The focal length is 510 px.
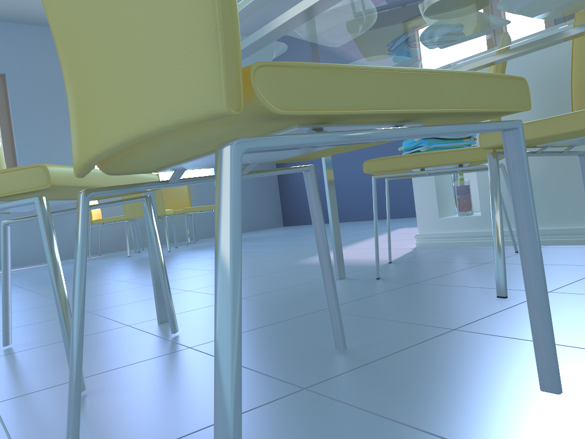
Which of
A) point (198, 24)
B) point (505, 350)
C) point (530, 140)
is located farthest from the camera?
point (530, 140)

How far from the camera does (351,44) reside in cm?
104

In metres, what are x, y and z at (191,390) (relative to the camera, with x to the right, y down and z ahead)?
(-0.16, 0.26, 0.78)

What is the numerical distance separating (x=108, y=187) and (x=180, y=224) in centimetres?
571

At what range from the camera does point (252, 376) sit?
813mm

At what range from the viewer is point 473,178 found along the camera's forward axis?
254cm

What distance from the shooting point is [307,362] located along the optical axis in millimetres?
853

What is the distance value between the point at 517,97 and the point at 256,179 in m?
6.39

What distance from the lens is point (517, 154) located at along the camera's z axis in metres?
0.58

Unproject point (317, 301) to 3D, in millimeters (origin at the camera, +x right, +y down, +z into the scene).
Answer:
(69, 222, 1369)

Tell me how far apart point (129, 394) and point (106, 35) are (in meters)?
0.57

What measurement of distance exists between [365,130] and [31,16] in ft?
19.0

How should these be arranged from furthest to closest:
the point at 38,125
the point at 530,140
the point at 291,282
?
the point at 38,125 → the point at 291,282 → the point at 530,140

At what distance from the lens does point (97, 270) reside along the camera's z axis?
336 centimetres

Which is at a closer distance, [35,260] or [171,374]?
[171,374]

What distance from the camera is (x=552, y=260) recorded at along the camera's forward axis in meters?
1.56

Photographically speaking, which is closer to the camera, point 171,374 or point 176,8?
point 176,8

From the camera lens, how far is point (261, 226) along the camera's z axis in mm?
6908

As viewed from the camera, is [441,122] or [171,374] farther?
[171,374]

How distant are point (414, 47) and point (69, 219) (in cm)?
512

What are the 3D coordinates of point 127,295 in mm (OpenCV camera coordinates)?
(-639, 293, 1964)

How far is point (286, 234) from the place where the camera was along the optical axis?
5057 millimetres

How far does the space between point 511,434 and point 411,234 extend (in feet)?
8.82
